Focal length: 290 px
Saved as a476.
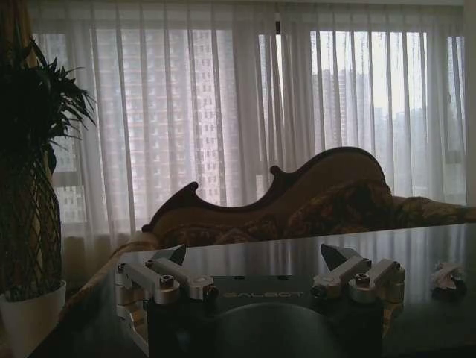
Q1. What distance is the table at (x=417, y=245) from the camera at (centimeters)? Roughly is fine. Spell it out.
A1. sixty-two centimetres

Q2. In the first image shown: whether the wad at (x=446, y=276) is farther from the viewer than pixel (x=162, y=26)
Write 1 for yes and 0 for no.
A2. 0

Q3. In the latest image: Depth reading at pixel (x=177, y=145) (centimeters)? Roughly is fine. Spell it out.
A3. two hundred forty-six centimetres

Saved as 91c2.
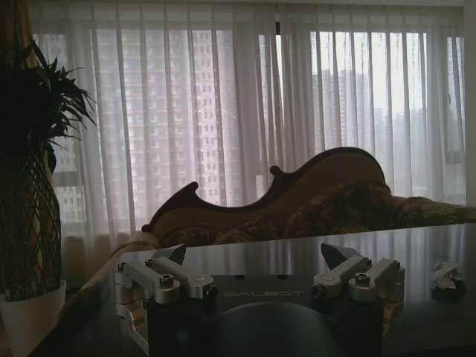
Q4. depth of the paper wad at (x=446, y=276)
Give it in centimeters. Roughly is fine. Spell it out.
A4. forty-three centimetres

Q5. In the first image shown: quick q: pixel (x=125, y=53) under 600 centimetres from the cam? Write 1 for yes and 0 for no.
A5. 1

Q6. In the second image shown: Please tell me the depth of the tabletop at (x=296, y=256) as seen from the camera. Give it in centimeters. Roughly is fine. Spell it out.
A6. fifty-nine centimetres

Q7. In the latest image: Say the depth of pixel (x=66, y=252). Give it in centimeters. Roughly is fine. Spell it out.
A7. two hundred forty centimetres

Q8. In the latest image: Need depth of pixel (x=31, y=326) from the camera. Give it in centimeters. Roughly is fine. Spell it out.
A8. one hundred fifty-seven centimetres

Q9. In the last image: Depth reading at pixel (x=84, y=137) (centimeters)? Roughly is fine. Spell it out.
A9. two hundred thirty-eight centimetres

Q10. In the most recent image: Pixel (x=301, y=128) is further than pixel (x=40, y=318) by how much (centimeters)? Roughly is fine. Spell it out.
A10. one hundred six centimetres

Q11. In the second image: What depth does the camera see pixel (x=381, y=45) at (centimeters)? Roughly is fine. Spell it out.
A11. two hundred seventy-one centimetres

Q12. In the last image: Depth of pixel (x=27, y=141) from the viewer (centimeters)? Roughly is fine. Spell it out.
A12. one hundred sixty-one centimetres

